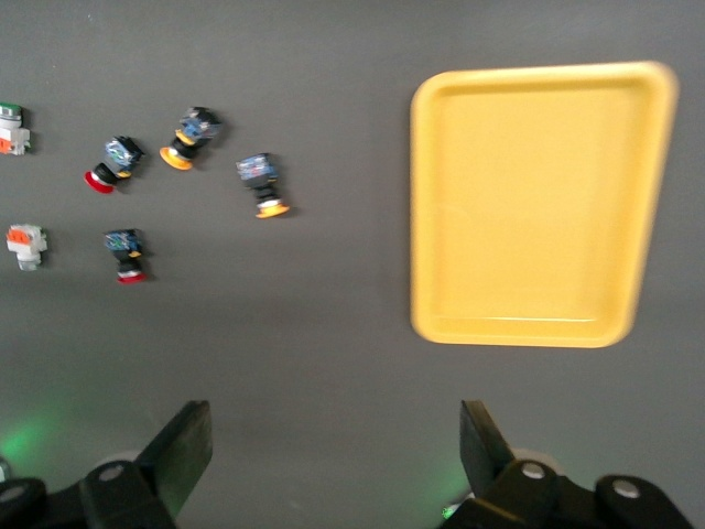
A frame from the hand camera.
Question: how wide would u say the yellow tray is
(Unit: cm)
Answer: 28.2

